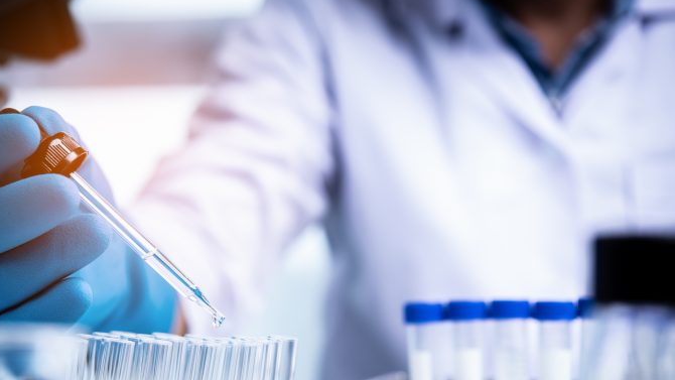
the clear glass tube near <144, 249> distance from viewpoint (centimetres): 50.7
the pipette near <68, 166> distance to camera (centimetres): 50.9
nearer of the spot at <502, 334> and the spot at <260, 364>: spot at <260, 364>
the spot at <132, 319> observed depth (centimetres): 64.9
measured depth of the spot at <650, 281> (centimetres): 39.4
